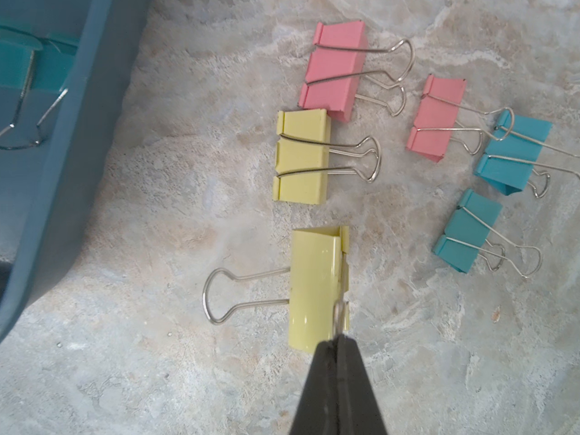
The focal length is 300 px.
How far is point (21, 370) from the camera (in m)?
0.155
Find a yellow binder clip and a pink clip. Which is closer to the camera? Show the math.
Yellow binder clip: pixel (303, 148), depth ≈ 17.3 cm
Pink clip: pixel (436, 114), depth ≈ 20.2 cm
Comparison: 17.3 < 20.2
Answer: yellow binder clip
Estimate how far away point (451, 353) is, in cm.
22.4
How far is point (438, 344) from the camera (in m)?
0.221
